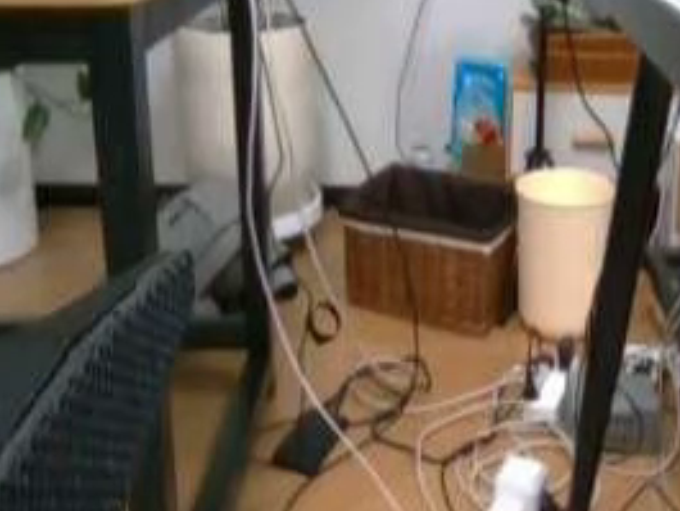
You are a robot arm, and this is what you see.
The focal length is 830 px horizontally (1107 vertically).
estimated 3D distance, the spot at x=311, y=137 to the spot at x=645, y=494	1.32 meters
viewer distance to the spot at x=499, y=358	1.90 meters
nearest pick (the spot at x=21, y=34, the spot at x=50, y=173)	the spot at x=21, y=34
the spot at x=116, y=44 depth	0.93 meters
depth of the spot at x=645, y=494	1.45 meters
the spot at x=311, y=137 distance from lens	2.46 meters
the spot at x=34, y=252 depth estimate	2.57 meters
